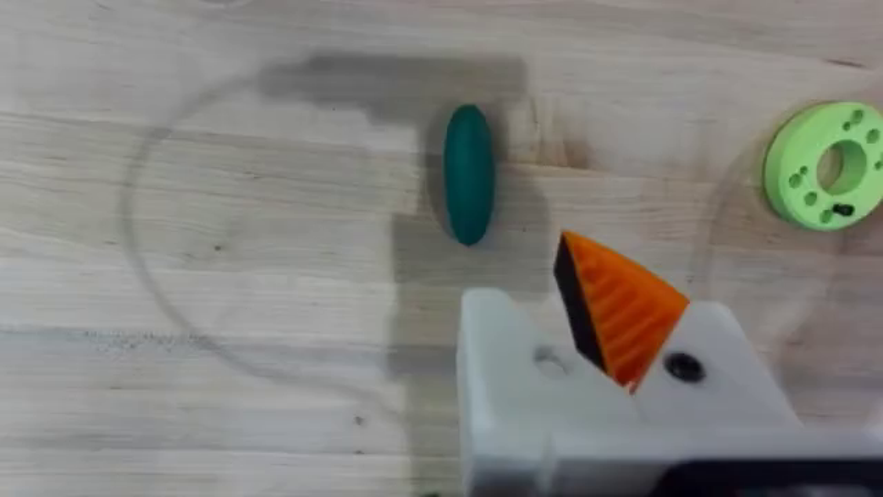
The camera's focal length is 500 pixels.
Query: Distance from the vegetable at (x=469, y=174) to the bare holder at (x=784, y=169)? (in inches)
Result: approximately 9.1in
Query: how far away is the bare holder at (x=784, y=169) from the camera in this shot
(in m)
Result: approximately 0.358m
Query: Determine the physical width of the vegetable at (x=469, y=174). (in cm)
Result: approximately 3.4cm
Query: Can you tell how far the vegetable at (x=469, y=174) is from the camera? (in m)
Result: approximately 0.316m
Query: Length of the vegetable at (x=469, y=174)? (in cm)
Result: approximately 8.9cm
